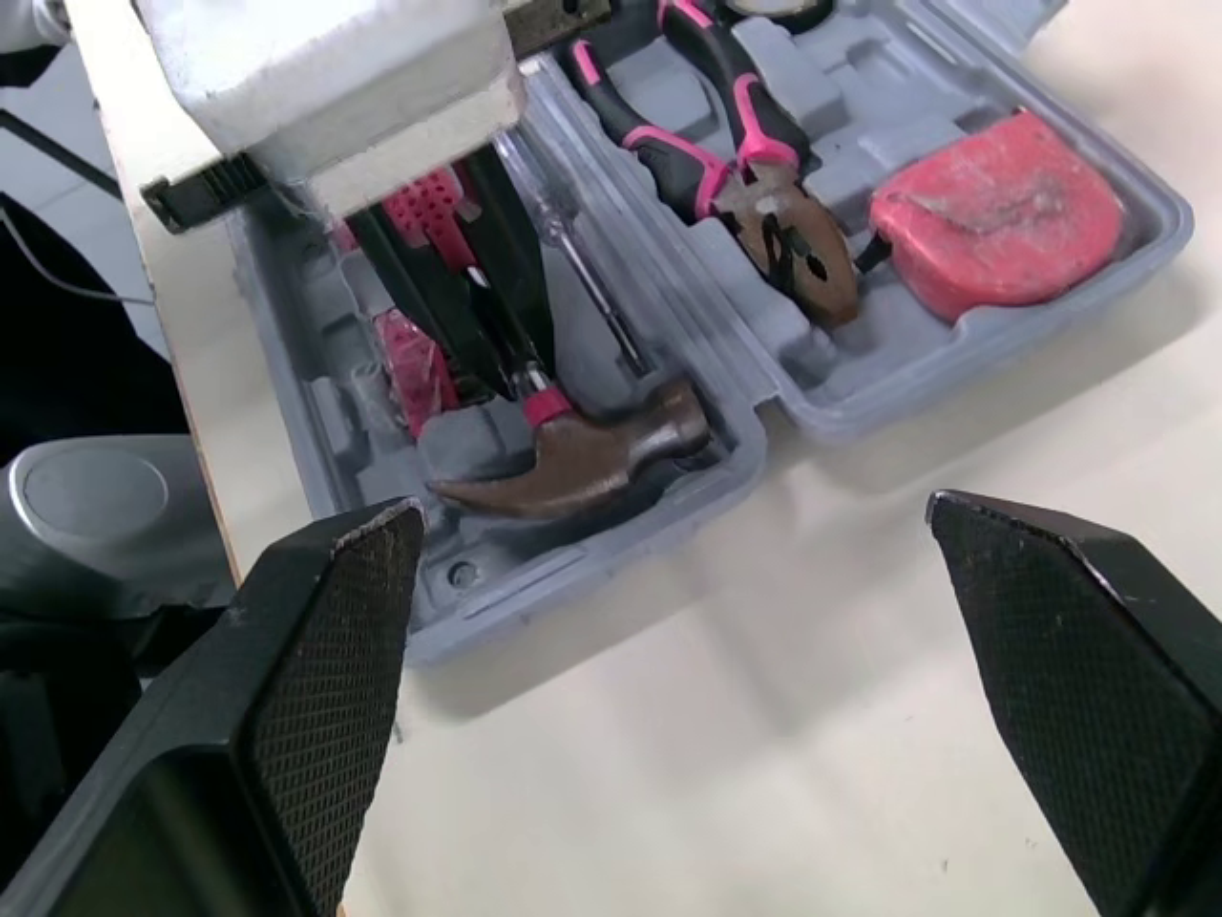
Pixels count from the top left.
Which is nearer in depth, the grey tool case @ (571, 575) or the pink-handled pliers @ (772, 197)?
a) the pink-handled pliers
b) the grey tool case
b
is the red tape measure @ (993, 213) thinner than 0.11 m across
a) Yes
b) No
a
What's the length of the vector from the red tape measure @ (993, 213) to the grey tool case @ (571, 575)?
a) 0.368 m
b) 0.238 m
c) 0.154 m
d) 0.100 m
c
